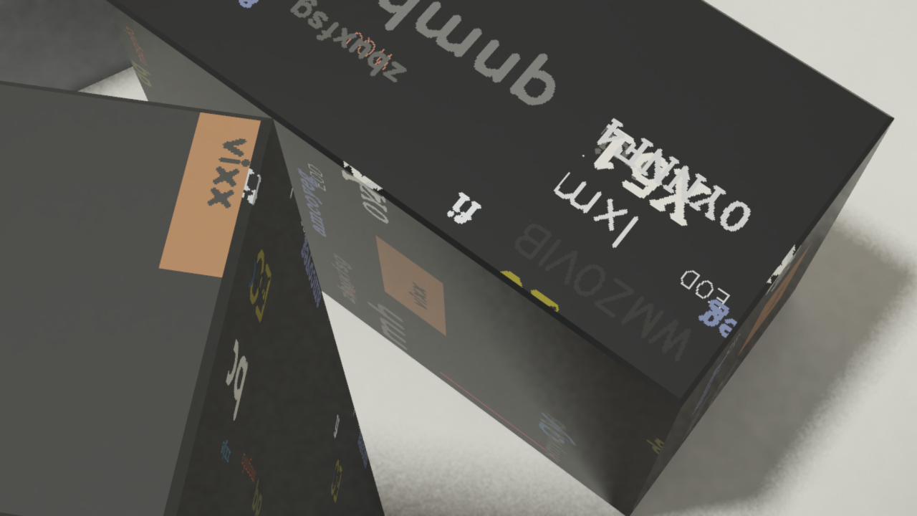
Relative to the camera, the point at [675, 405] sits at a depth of 0.208 metres.
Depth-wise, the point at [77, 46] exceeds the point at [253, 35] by 0.073 metres.
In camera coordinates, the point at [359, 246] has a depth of 0.253 metres.
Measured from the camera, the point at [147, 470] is 0.107 metres away.
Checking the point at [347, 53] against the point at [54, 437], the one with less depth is the point at [54, 437].
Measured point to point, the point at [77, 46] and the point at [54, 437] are 0.214 metres apart.
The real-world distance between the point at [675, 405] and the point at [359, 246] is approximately 0.072 metres.
